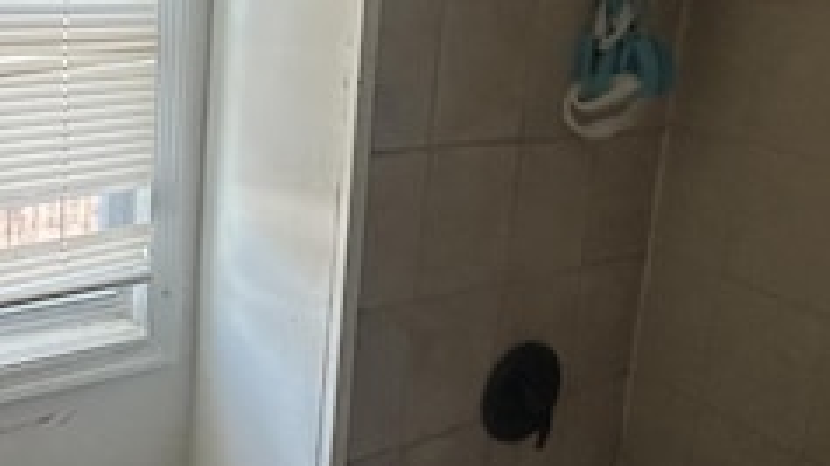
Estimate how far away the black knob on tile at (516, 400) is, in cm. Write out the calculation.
Edge pixels: (523, 340), (523, 444)
True size ≈ 17.0 cm
Size in the image = 444 - 340 = 104 px
Focal length ≈ 870 px
Distance from the camera = focal length × true size / size in the image = 870 × 17.0 / 104 = 142.2 cm
